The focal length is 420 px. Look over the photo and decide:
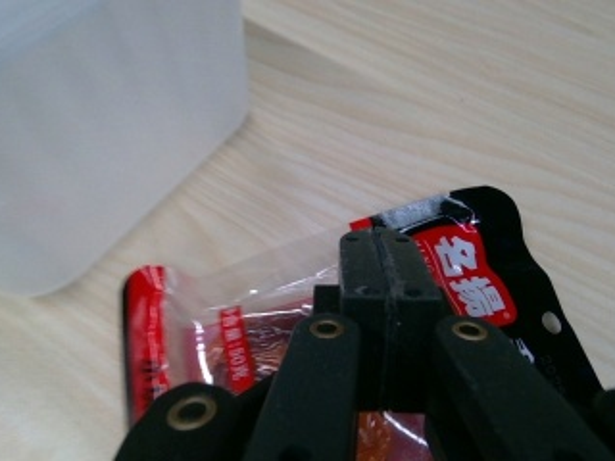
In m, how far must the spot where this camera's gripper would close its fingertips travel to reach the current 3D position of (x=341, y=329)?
0.042

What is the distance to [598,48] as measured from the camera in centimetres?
22.4

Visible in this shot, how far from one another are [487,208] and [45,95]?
0.149 metres

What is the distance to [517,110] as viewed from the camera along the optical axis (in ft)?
0.670

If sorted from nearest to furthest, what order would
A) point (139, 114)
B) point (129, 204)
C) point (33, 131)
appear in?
point (33, 131)
point (139, 114)
point (129, 204)

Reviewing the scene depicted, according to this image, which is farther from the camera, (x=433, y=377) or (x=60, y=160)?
(x=60, y=160)

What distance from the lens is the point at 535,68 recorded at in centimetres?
21.9

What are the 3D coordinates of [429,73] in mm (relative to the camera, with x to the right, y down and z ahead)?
(66, -84, 220)

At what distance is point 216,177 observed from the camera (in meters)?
0.190

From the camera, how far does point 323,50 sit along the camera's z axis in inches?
9.10

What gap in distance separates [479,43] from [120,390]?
0.802 feet

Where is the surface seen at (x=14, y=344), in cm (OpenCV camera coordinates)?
(-10.6, 4.2, 15.6)

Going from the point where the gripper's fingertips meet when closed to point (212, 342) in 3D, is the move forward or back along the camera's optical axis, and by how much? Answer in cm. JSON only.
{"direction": "forward", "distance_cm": 2.2}

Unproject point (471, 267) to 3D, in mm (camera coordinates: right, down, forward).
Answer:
(59, 14, 147)

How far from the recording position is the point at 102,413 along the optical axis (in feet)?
0.470

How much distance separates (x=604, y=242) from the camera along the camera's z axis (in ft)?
0.545

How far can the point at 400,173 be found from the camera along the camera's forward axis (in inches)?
7.39

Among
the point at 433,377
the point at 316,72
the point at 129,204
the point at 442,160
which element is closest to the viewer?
the point at 433,377

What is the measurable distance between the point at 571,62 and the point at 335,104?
13.4cm

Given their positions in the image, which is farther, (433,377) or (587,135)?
(587,135)

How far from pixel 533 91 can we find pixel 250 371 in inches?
7.74

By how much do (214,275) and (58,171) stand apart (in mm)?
65

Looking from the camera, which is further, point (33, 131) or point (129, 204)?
point (129, 204)

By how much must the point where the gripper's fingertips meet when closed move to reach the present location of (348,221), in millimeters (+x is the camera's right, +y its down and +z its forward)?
(2, -12, 64)

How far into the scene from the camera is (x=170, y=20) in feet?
0.408

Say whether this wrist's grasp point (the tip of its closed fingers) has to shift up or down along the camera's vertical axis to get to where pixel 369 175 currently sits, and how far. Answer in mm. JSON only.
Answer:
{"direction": "up", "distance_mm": 33}

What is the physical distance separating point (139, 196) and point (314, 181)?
0.072 m
